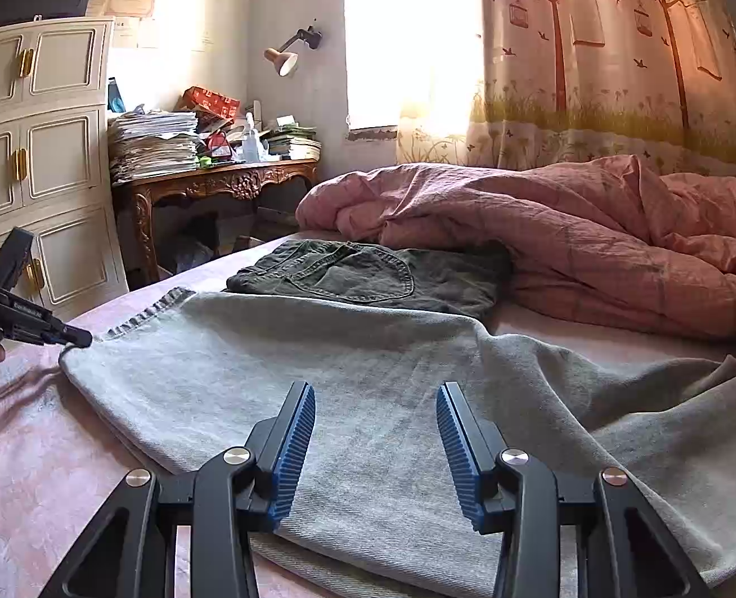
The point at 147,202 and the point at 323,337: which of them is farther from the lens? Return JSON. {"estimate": "point at 147,202"}
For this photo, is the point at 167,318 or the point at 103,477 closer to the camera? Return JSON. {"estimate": "point at 103,477"}
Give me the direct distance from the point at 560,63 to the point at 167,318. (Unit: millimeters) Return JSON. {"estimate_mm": 1409}
